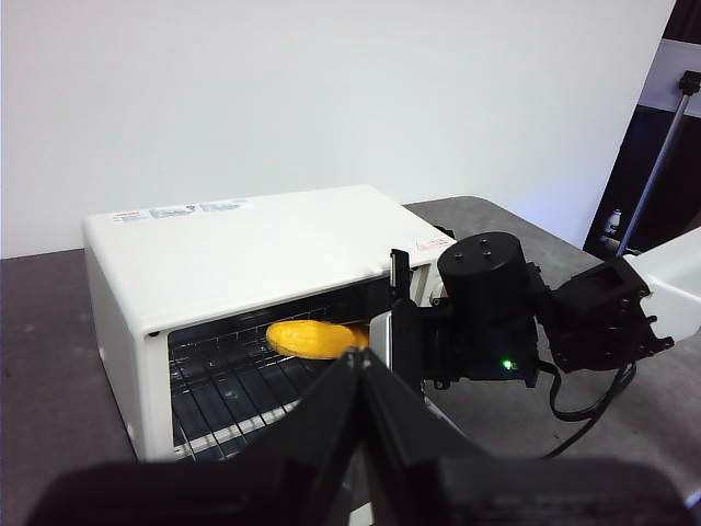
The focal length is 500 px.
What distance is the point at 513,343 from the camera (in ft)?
1.214

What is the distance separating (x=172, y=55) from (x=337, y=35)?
0.275 meters

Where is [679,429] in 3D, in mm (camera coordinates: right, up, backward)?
(418, -215, -649)

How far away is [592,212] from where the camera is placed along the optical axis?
1.567 m

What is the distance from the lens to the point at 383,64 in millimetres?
916

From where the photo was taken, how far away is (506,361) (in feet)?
1.228

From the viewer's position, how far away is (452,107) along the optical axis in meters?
1.055

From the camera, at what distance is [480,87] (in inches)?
41.93

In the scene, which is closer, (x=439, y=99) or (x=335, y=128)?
(x=335, y=128)

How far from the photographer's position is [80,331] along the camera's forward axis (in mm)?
642

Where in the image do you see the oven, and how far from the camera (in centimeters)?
(264, 247), 48.8 centimeters

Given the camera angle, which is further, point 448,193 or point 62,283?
point 448,193

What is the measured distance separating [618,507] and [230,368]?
1.798ft

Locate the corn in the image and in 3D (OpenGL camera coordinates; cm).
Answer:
(312, 339), at (-4.2, -7.0, -45.7)

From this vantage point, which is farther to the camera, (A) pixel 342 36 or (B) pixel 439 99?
(B) pixel 439 99

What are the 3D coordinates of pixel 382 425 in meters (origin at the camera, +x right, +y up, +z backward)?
(0.004, -0.029, -0.090)

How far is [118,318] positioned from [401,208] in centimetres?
34.6

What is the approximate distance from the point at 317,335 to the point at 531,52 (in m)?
0.920

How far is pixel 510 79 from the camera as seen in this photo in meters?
1.100
